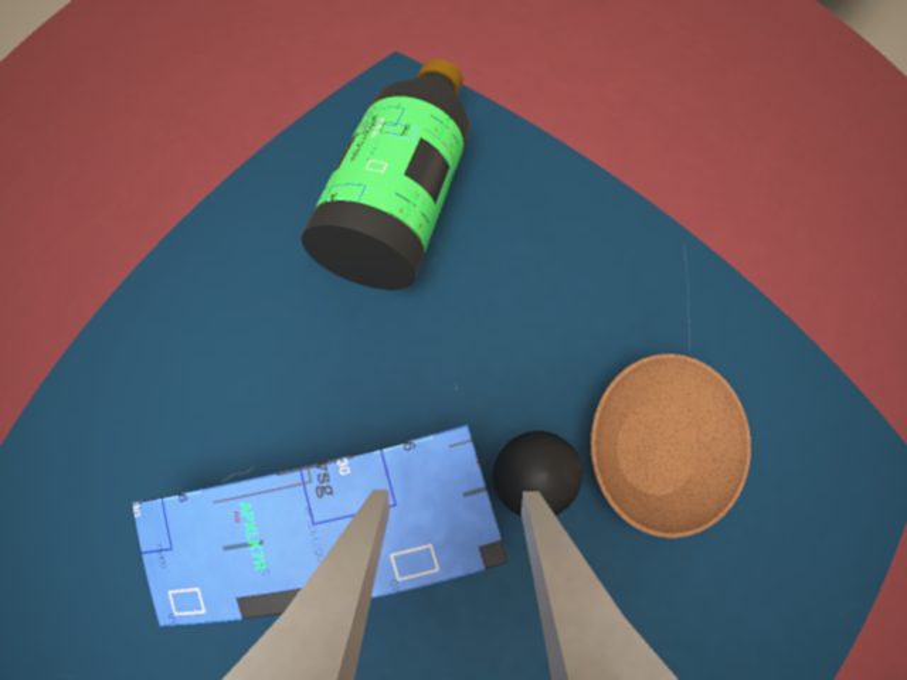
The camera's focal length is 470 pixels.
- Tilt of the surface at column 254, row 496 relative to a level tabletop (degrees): 0 deg
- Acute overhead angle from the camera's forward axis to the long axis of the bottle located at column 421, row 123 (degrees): 13 deg
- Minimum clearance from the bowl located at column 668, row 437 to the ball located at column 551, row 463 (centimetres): 0.6 cm
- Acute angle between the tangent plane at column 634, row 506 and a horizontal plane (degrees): 47 deg
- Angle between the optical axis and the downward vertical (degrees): 19 deg
